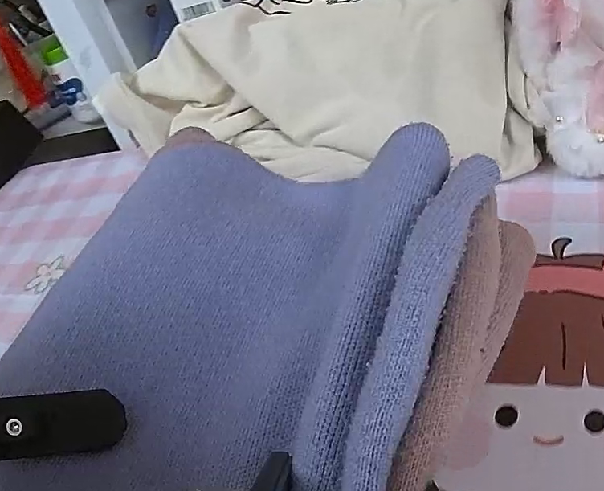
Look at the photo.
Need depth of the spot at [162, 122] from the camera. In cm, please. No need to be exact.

44 cm.

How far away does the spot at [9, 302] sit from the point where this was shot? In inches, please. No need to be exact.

16 in.

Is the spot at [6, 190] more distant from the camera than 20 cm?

Yes.

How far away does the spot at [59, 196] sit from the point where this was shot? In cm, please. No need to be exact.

52 cm.

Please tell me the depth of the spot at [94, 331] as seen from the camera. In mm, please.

174 mm.

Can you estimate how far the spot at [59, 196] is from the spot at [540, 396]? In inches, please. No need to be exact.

18 in.

